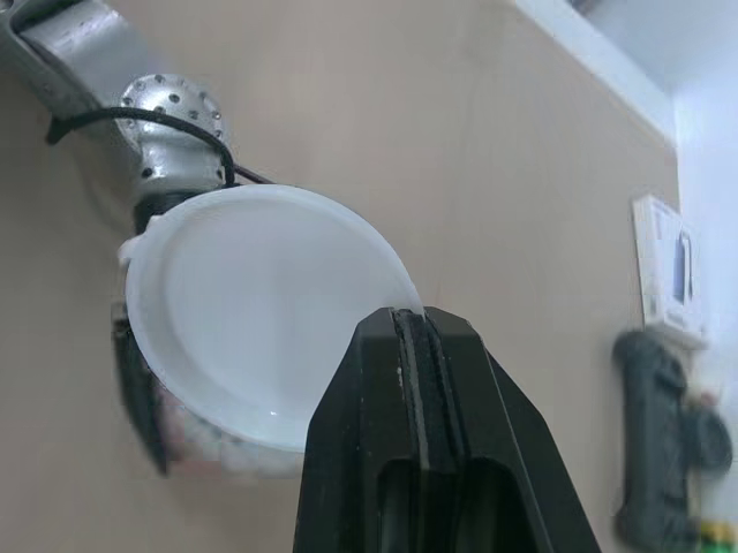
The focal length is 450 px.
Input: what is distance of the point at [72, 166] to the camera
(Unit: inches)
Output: 10.4 in.
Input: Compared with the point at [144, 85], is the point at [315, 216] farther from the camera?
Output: No.
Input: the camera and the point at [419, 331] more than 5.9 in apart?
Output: No.
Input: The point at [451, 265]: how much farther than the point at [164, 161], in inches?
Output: 6.0 in.
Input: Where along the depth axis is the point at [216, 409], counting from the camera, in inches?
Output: 4.8 in.
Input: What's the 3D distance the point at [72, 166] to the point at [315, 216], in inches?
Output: 9.4 in.
